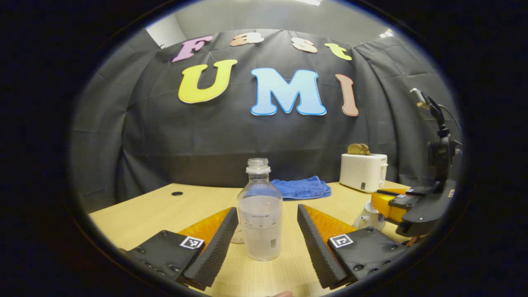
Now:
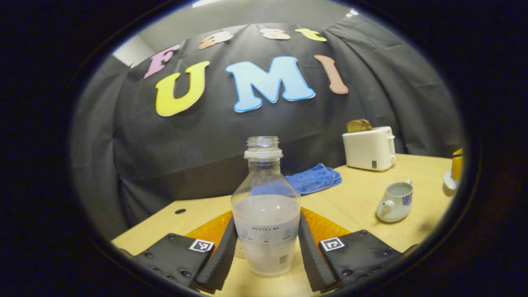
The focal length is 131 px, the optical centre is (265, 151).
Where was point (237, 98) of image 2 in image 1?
[255, 101]
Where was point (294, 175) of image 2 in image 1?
[290, 182]
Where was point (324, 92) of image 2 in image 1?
[335, 111]
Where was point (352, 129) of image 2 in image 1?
[351, 151]
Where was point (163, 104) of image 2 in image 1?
[186, 90]
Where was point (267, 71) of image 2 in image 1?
[288, 81]
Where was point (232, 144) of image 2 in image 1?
[241, 142]
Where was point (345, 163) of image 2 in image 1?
[337, 180]
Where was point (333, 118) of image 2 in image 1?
[338, 136]
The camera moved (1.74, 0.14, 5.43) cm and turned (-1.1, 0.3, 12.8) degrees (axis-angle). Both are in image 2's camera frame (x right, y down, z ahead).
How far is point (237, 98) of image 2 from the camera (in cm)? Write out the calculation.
Match in image 1: (255, 101)
Lens distortion: too large to triangulate
Depth ≈ 52.4 cm
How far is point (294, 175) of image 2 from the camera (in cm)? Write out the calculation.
Match in image 1: (290, 182)
Lens distortion: too large to triangulate
Depth ≈ 53.6 cm
